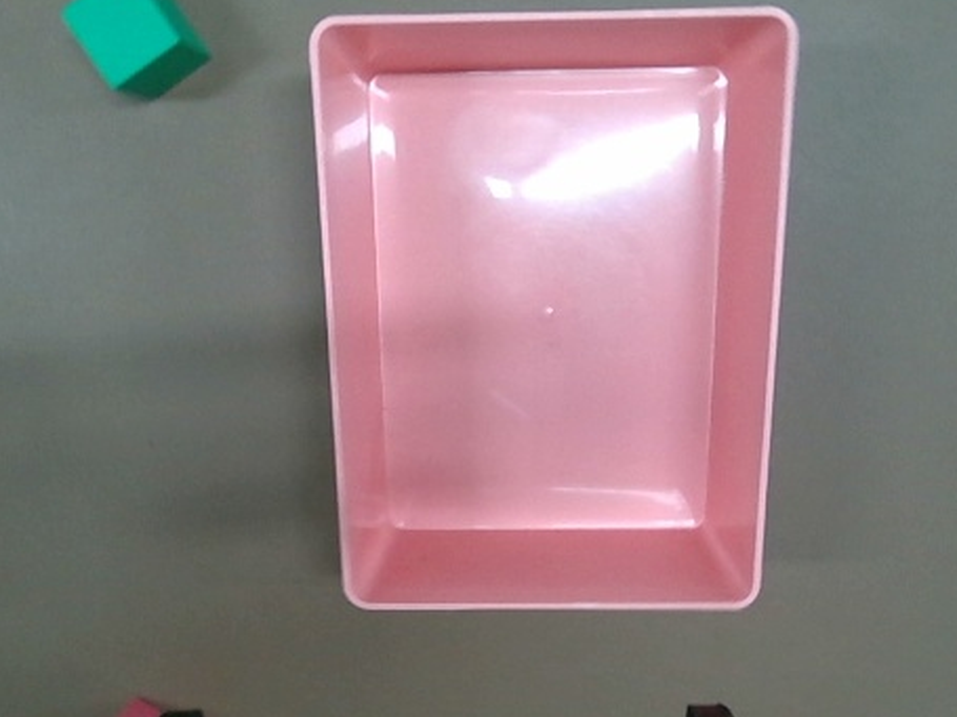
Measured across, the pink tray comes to 24 cm.
